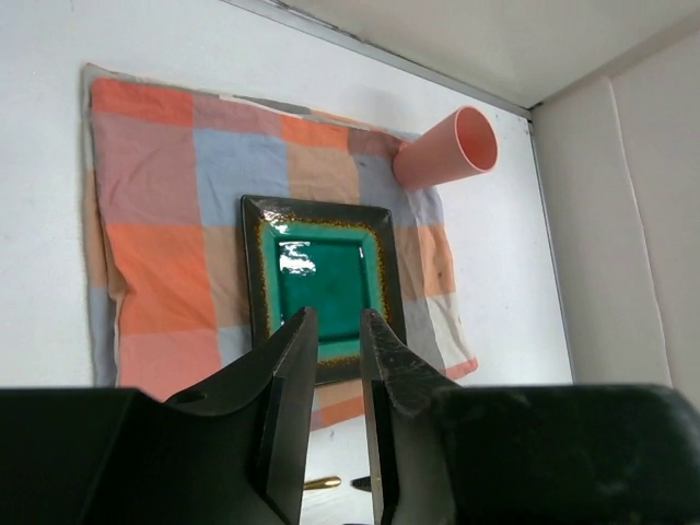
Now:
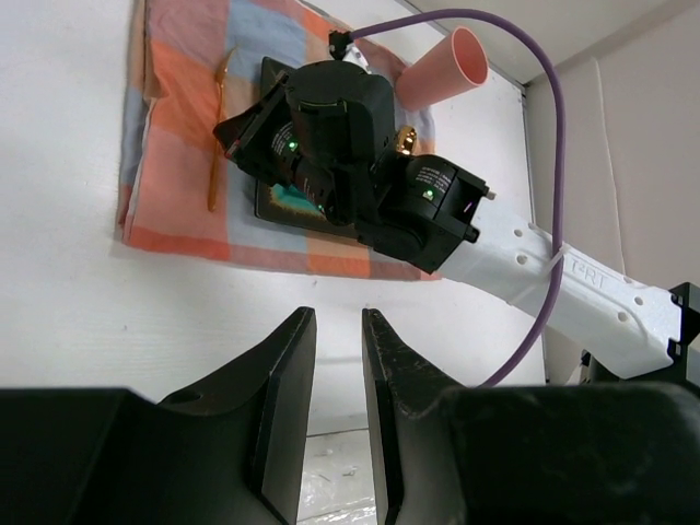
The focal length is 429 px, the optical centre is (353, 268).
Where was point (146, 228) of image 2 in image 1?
hidden
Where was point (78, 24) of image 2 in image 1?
[18, 229]
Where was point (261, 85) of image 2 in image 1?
[244, 229]
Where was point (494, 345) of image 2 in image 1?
hidden
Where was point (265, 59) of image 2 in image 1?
[244, 197]
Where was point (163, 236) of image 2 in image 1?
hidden
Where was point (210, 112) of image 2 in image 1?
[189, 281]
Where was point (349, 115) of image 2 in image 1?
moved
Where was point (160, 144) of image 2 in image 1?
[136, 348]
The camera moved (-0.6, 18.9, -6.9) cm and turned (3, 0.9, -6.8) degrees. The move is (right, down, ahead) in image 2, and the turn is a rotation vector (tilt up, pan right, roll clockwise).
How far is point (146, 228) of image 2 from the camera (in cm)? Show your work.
Match in image 1: hidden, so can't triangulate
Estimated depth ≈ 41.0 cm
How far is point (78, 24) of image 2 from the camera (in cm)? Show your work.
Match in image 1: (18, 229)
Lens distortion: small
With the camera's turn undone = (18, 229) rotated by (-3, -0.9, 6.8) degrees = (15, 211)
Parallax in y = 211 - 24 = 187 px
Pixels from centre = 211 - 268 = -57 px
Depth = (focal length × move down - pixels from centre × move ahead) / parallax = (429 × 18.9 - (-57) × (-6.9)) / 187 = (8108.1 - 393.3) / 187 = 7714.8 / 187 = 41.3 cm
